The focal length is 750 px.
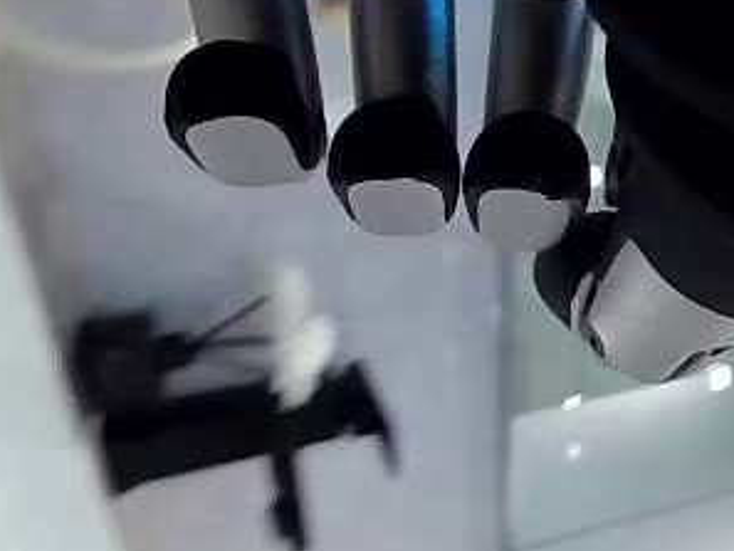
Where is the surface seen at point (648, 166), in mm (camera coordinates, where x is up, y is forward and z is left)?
(11, 70, -27)

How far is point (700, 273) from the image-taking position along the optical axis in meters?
0.08

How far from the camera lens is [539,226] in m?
0.11

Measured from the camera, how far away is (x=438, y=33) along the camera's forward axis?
11.3cm

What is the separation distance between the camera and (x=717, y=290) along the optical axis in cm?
7.7

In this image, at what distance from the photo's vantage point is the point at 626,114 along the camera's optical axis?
0.07 m

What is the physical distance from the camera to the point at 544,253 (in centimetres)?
11.5

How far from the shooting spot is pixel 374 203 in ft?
0.38

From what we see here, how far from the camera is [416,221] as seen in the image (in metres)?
0.12

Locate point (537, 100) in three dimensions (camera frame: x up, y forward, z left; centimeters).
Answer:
(2.6, 10.9, -2.5)

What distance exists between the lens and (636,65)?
63 millimetres

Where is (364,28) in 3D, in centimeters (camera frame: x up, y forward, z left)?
(3.6, 11.3, 0.0)
